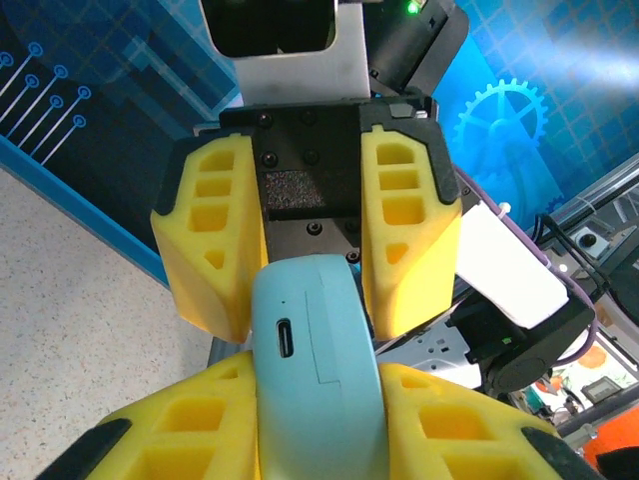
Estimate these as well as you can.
Query: In this picture, how far from the camera is the point at 391,291 (inches)?
Result: Relative to the camera, the point at 391,291 sits at a depth of 3.4 in.
Query: Which sits in front relative to the camera, the point at 502,153 or the point at 249,140?
Result: For the point at 502,153 versus the point at 249,140, closer to the camera is the point at 249,140.
Query: I'd like the distance from the camera to the point at 233,305. [inches]
Result: The point at 233,305 appears at a camera distance of 3.5 in.
Query: How far back from the lens is the point at 564,46 (inches)?
Result: The distance between the lens and the point at 564,46 is 22.6 in.
Query: What distance separates the point at 311,195 from the camera (inches)?
Result: The scene depth at the point at 311,195 is 6.2 in.
